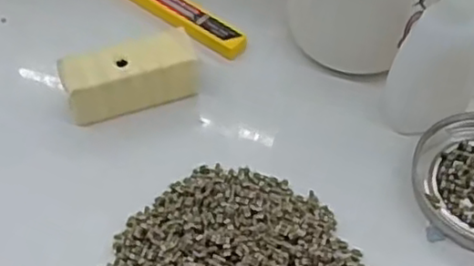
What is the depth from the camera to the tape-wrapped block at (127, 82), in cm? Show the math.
Edge pixels: (66, 93), (197, 56)
Physical size across the view ~ 6.8 cm
Size in the image = sqrt((197 - 66)**2 + (93 - 56)**2) = 136 px
Focal length ~ 660 px
Depth = focal length * physical size / size in the image = 660 * 6.8 / 136 = 33.0 cm
